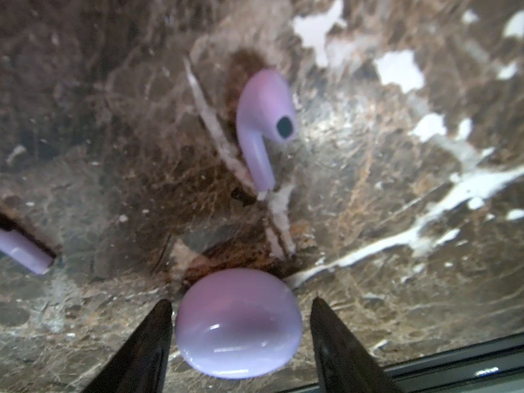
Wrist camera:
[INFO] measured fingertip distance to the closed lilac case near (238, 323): 1.7 cm.
